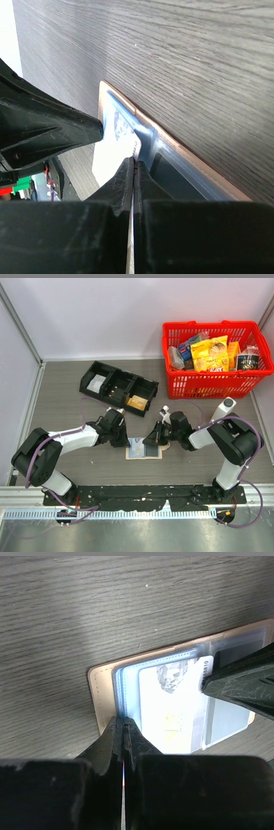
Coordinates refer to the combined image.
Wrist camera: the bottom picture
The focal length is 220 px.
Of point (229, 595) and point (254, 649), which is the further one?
point (254, 649)

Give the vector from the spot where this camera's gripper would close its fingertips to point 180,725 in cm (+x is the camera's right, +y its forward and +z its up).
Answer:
(4.3, 2.6, -0.6)

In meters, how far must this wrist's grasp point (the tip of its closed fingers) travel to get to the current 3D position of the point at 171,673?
0.045

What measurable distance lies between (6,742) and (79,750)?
4.6cm

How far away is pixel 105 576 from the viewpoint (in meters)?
0.110

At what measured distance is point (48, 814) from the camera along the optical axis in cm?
2.8

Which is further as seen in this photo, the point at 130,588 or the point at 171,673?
the point at 171,673

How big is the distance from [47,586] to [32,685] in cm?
5.0

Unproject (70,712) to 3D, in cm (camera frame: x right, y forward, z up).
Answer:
(-4.0, 13.4, -1.2)

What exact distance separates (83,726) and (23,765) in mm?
112

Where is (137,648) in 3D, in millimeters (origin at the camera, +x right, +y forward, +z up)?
(0, 137, 27)

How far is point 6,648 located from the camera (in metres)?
0.102

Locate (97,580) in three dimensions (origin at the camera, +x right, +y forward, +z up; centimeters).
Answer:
(-1.9, 10.9, 5.5)

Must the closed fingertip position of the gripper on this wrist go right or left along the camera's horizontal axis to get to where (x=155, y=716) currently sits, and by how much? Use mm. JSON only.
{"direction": "right", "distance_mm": 23}

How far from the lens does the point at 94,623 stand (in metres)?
0.117

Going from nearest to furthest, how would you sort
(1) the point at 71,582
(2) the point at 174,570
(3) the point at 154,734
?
(1) the point at 71,582 → (2) the point at 174,570 → (3) the point at 154,734

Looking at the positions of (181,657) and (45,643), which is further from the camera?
(181,657)

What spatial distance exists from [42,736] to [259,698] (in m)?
0.144

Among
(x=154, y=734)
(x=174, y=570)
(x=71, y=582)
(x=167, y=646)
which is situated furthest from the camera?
(x=154, y=734)

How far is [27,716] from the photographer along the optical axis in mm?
122

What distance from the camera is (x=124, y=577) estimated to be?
11.4 cm

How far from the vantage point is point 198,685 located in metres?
0.165

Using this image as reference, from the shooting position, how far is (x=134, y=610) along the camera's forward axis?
0.125 meters

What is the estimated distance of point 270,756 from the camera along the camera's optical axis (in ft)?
1.045

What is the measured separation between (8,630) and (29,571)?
27 millimetres

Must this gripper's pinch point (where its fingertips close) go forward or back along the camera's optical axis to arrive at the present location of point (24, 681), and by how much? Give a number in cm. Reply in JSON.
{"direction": "back", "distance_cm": 3.6}
